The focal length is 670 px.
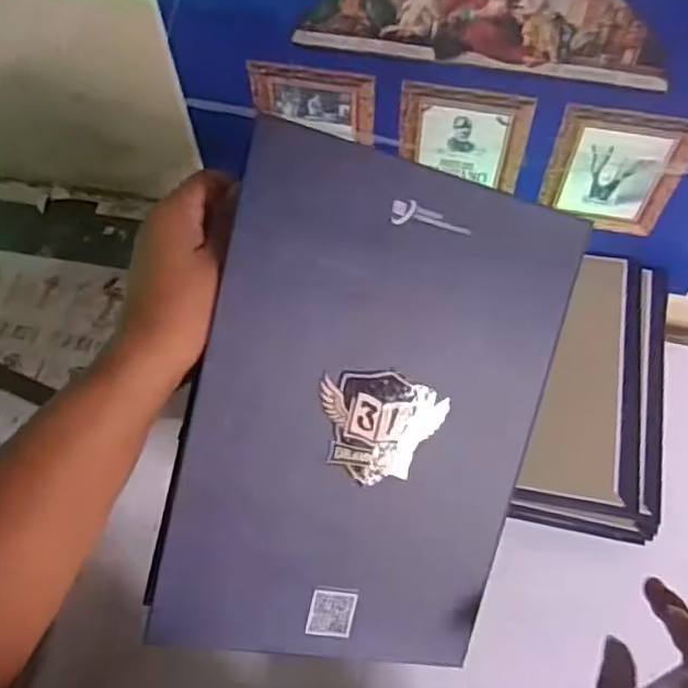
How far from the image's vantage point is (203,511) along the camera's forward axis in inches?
15.07

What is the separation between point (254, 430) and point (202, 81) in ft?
1.415

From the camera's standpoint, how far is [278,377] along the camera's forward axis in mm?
397

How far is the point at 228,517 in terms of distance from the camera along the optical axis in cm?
38.8

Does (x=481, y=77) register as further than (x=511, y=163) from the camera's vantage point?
No

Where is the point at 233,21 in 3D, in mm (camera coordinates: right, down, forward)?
(-97, -284, 630)

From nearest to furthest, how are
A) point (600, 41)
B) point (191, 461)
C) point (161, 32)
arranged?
point (191, 461) < point (600, 41) < point (161, 32)

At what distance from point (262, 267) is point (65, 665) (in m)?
0.447

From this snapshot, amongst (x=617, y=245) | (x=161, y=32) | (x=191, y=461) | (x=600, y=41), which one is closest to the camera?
(x=191, y=461)

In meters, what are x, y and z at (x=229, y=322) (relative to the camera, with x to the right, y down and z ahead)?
(-0.065, -0.011, 0.388)

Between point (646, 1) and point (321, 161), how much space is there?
323 mm

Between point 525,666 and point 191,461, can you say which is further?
point 525,666

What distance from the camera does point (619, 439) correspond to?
64.7cm

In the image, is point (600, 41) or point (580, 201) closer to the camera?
point (600, 41)

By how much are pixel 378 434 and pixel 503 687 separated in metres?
0.333

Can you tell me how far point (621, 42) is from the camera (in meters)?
0.561

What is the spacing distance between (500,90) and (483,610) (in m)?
0.478

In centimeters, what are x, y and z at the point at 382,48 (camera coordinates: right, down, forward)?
(3.5, -25.5, 61.2)

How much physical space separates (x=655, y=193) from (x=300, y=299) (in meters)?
0.450

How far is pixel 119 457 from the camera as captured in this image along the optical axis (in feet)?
1.160

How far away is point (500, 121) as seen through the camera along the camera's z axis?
0.650m

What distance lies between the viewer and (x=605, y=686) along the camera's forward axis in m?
0.370

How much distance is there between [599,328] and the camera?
2.377 ft
